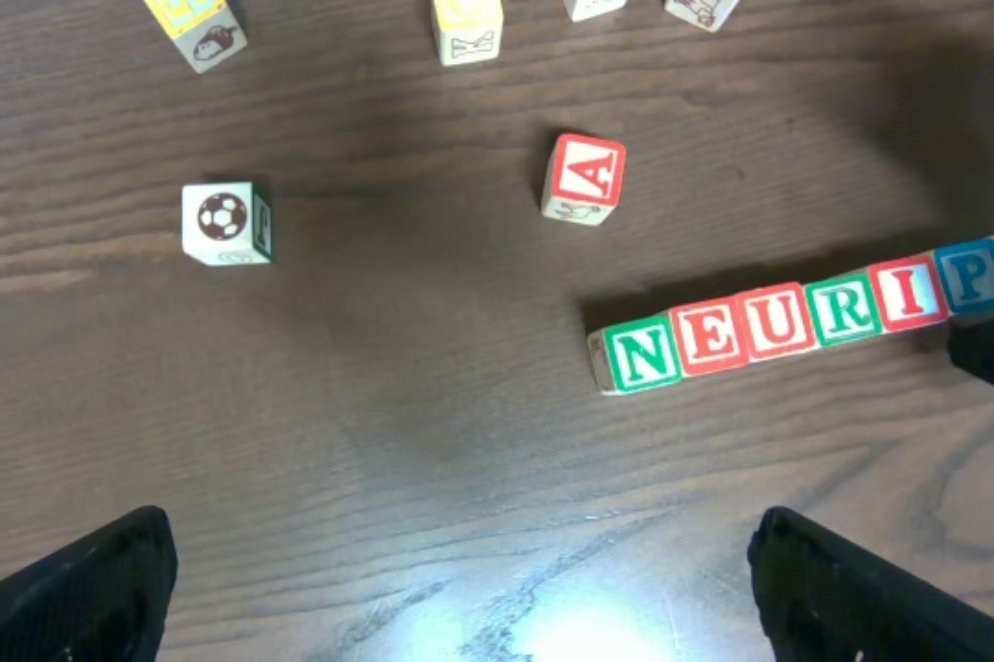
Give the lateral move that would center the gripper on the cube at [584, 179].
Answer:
Around 5.6 cm right.
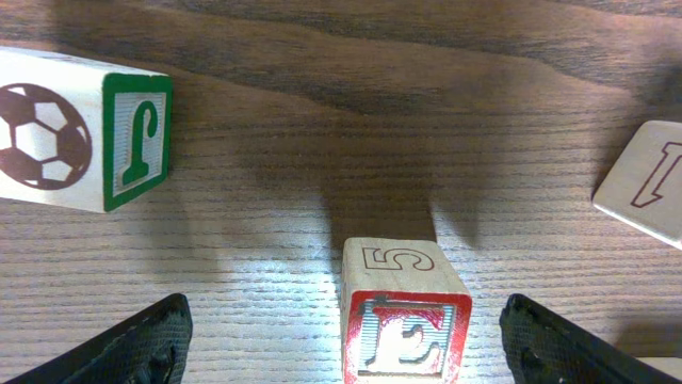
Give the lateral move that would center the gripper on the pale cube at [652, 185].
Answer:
Around 8.4 cm right.
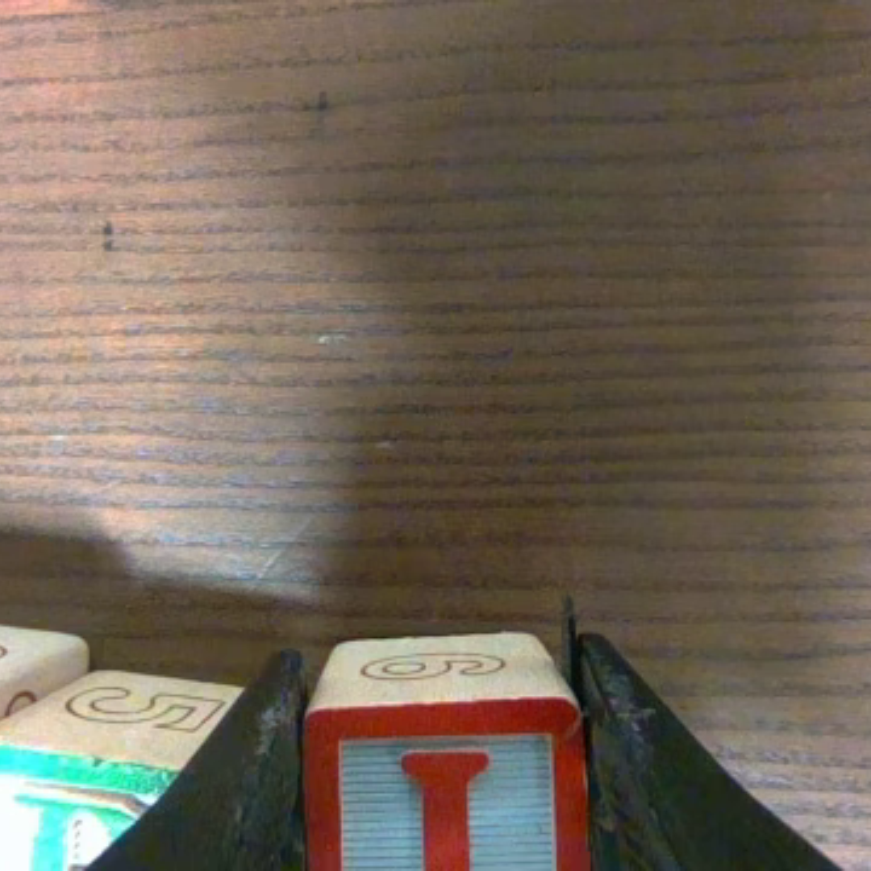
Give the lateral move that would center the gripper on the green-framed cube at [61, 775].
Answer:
Around 4.1 cm left.
